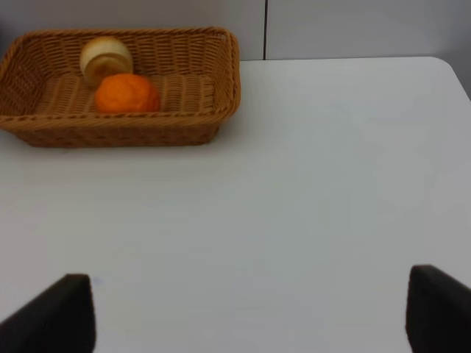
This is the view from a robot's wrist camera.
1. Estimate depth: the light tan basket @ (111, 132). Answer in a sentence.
The camera depth at the light tan basket is 50.9 cm.
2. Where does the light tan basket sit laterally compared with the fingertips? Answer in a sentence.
The TCP must translate sideways to align with the light tan basket, by 14.3 cm to the left.
